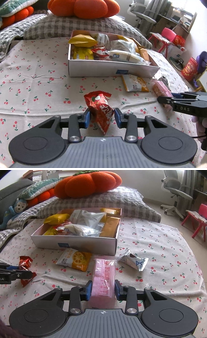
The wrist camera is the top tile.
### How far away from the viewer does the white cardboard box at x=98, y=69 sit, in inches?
8.3 inches

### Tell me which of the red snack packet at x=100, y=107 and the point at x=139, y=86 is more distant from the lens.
the point at x=139, y=86

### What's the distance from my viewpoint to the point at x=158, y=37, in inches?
45.8 inches

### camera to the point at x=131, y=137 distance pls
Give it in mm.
61 millimetres

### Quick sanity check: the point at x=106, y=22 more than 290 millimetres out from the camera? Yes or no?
yes

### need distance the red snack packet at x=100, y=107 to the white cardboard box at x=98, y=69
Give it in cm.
10.3 centimetres

